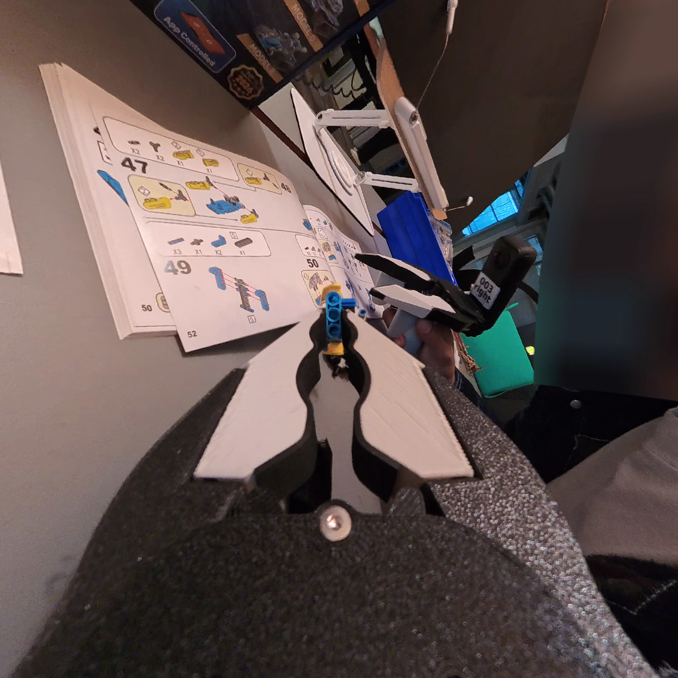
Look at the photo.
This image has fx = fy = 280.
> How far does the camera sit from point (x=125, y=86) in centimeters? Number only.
15.9
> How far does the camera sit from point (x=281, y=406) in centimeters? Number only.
8.0
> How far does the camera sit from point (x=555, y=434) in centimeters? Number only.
33.6
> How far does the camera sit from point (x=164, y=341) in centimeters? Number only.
12.9
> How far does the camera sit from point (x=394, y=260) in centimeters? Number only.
32.2
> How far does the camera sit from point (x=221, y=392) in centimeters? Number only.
8.5
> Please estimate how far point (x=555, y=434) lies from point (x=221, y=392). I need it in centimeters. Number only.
39.7
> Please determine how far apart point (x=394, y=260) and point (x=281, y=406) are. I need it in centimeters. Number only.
27.6
